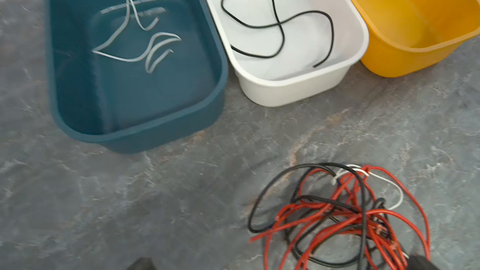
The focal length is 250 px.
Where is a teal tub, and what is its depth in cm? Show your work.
Pixel: (145, 138)
Edge pixels: (47, 65), (220, 36)
Span in pixels = √((220 − 47)² + (65 − 36)²) = 175 px
Actual span ≈ 16.9 cm
Depth = focal length × actual span ÷ span in pixels = 250 × 16.9 ÷ 175 = 24.1 cm
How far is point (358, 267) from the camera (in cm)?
21.7
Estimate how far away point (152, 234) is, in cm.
25.2
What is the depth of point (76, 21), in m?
0.318
